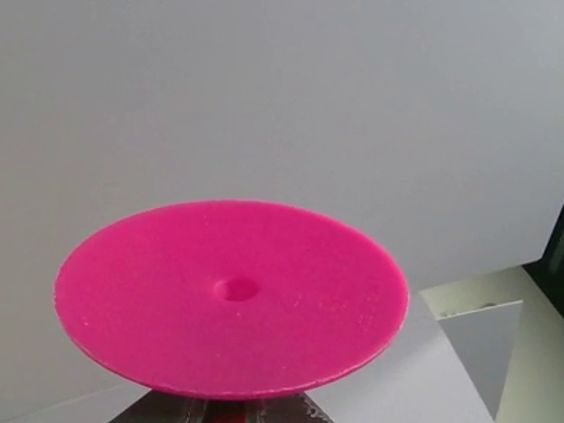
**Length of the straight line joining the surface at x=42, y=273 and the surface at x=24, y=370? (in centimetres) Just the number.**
24.6

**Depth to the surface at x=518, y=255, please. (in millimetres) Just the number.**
1114

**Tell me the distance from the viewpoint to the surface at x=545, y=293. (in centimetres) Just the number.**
257.4

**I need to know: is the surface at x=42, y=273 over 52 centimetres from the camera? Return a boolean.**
True

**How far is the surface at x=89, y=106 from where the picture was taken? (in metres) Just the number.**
0.672

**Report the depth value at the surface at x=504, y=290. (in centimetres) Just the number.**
260.0

